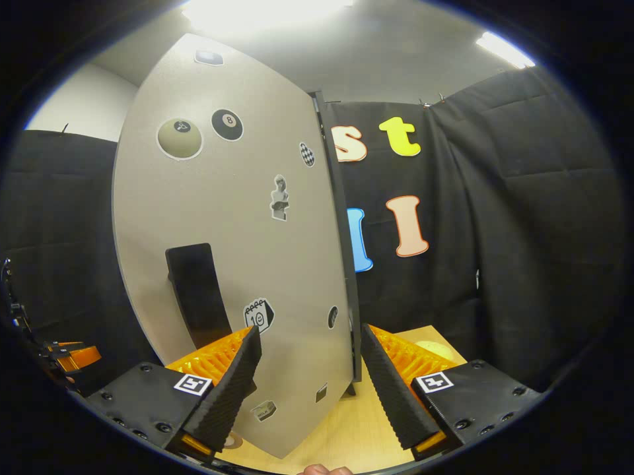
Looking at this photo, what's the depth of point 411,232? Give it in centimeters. 89.4
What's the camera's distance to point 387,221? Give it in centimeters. 89.9
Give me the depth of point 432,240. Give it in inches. 34.9
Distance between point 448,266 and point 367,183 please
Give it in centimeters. 58.2
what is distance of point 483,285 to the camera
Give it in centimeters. 70.8
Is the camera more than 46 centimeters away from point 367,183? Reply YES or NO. YES
